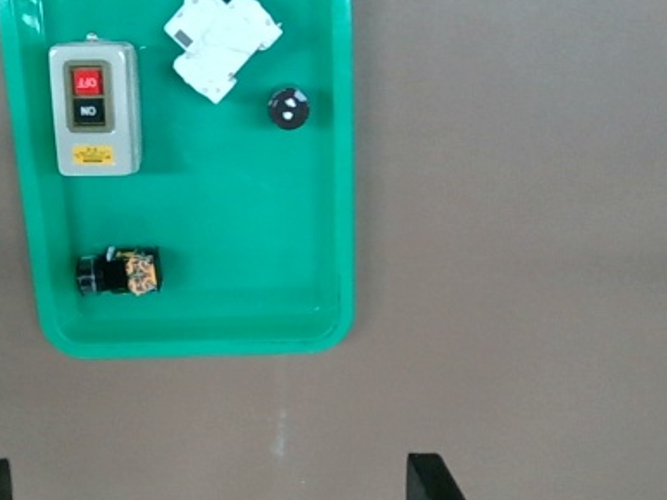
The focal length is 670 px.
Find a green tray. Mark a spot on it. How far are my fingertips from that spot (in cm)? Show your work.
Where the fingertips would meet: at (213, 468), depth ≈ 16.4 cm
Green tray: at (218, 295), depth ≈ 58.3 cm
Forward = object depth - fingertip depth = 58.3 - 16.4 = 41.9 cm
Right of the fingertips ≈ -2.2 cm
Down from the fingertips ≈ 0.7 cm
Distance = √(forward² + right² + down²) = √(41.9² + (-2.2)² + 0.7²) = 42.0 cm
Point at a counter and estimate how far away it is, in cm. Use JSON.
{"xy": [288, 107], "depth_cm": 48.7}
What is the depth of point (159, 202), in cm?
56.2
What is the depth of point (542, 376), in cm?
59.9
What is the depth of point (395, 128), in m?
0.542
